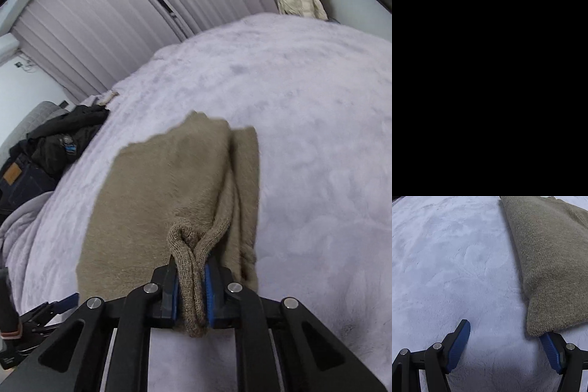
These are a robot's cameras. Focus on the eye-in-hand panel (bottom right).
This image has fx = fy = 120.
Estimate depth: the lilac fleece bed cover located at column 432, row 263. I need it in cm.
Around 14.0cm.

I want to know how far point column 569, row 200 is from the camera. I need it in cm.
Estimated at 23.0cm.

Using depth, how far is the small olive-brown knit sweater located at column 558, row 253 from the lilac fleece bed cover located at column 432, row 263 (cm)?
About 14.5cm, straight-line.

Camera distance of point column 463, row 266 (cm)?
The depth is 13.8cm.

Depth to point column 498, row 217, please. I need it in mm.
Estimated at 182mm.

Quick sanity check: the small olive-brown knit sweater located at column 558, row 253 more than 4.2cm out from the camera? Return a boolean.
True

